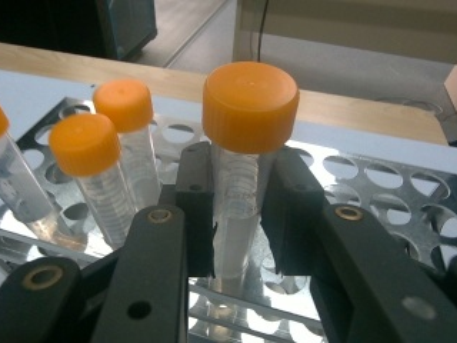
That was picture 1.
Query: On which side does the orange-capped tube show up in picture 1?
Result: Left
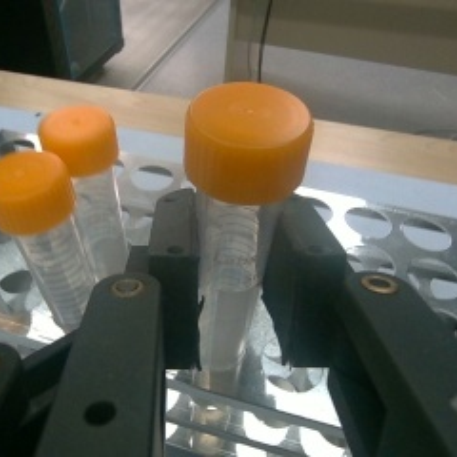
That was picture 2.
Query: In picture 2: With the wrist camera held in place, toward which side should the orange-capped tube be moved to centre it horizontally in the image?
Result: Right
